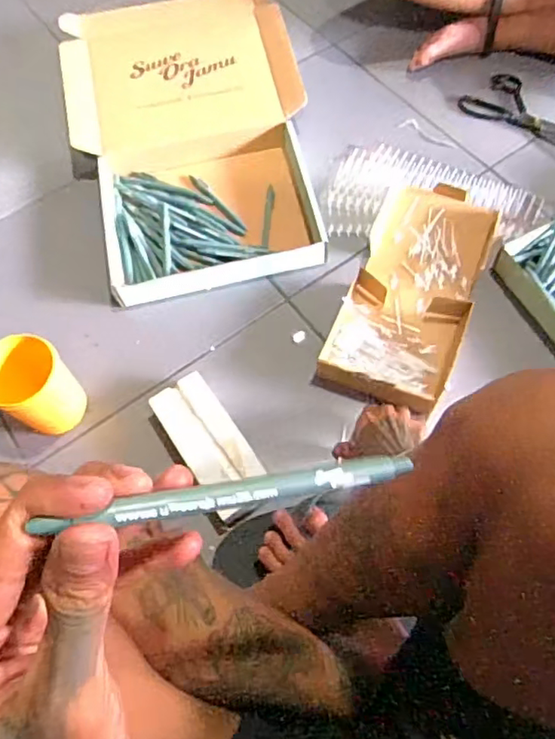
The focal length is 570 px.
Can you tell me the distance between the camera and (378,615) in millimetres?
419

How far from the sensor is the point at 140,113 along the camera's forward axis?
88.7 cm

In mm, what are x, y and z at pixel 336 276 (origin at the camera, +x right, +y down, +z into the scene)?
(82, -131, 774)

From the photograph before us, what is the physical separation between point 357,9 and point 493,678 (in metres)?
1.04

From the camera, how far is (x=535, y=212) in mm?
822

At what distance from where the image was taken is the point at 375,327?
2.512 ft

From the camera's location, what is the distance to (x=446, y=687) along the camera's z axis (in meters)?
0.39

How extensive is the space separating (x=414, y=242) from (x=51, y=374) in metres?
0.52

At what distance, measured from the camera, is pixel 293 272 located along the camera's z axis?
80.1 cm

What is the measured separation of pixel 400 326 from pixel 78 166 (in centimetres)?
56.1

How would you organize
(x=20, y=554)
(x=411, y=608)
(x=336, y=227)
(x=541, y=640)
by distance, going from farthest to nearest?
1. (x=336, y=227)
2. (x=411, y=608)
3. (x=541, y=640)
4. (x=20, y=554)

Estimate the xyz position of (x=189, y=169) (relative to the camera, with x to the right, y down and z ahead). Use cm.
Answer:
(-14.1, -32.7, 91.3)

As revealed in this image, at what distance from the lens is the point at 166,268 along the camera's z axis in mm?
805

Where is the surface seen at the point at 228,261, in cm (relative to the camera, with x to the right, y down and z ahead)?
(-6.9, -15.9, 81.9)

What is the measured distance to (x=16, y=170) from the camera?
919 mm

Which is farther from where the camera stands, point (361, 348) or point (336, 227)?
point (336, 227)

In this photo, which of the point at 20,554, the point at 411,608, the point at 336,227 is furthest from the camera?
the point at 336,227

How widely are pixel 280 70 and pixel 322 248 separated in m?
0.33

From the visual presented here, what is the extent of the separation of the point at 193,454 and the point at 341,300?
0.881ft

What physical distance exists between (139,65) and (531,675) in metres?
0.96

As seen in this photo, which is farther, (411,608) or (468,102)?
(468,102)

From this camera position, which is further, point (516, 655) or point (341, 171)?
point (341, 171)

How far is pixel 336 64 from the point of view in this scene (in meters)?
0.94
